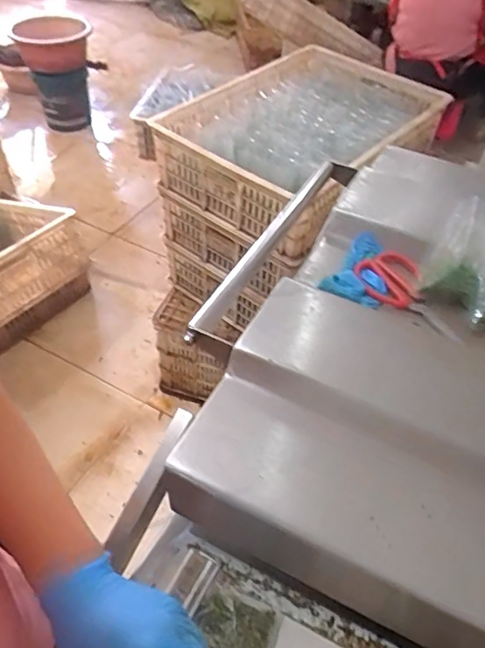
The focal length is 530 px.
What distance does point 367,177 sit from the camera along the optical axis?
2.521ft

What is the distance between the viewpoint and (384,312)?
621 millimetres

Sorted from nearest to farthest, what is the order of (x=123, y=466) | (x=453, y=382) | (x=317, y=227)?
(x=453, y=382)
(x=317, y=227)
(x=123, y=466)

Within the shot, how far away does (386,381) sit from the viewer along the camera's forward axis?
53.2 cm

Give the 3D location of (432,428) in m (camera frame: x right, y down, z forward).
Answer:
(0.185, 0.102, 0.501)

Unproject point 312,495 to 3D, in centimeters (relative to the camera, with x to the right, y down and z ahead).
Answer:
(6.7, 16.2, 48.4)

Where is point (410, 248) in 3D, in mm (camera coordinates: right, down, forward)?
(217, -97, 688)

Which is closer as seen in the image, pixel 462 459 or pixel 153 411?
pixel 462 459

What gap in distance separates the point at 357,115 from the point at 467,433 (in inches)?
44.06

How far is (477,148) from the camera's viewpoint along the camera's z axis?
260.8cm

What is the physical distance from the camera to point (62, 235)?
5.086 feet

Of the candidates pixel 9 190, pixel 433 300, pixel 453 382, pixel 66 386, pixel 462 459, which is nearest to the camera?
pixel 462 459

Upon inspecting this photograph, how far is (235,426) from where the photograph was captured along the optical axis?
52.4 centimetres

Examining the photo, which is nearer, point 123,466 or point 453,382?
point 453,382

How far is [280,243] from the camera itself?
1136 millimetres

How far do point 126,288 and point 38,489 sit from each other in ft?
5.549

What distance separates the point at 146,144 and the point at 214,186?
101.5 centimetres

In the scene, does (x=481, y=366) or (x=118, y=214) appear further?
(x=118, y=214)

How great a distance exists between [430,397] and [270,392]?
16.0cm

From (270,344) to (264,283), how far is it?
2.388 ft

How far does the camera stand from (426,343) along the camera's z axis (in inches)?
23.08

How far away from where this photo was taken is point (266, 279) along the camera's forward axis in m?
1.263

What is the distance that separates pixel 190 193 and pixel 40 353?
2.925ft
